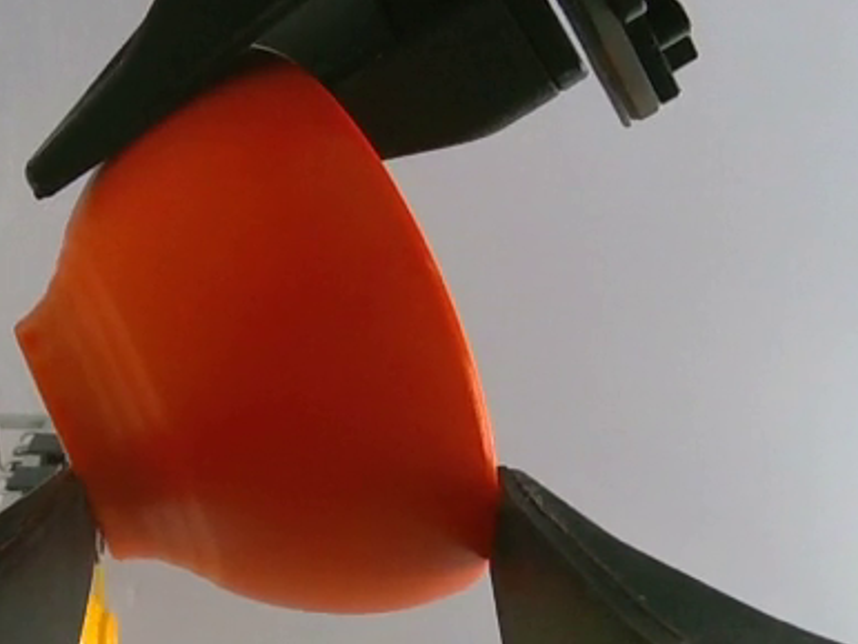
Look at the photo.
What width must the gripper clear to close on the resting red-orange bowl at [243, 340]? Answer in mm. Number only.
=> 65
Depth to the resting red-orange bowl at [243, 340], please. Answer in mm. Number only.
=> 128
